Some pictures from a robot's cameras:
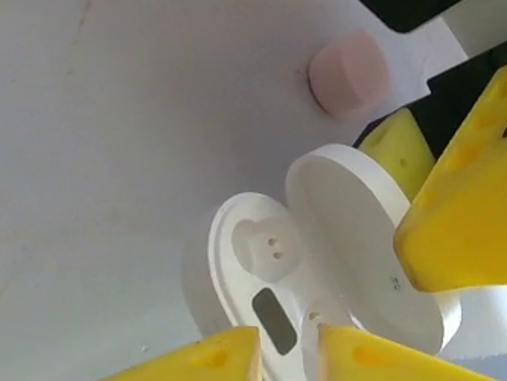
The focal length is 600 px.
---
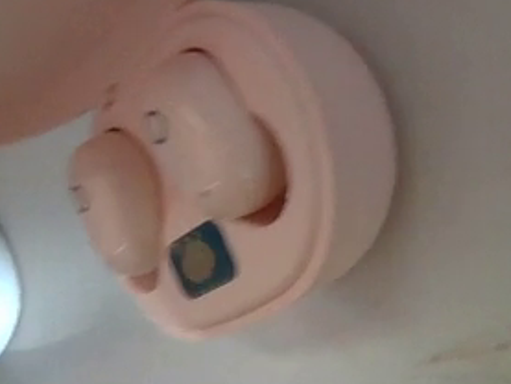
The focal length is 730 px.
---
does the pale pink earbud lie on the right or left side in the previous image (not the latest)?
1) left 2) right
2) right
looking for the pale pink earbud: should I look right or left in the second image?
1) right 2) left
2) left
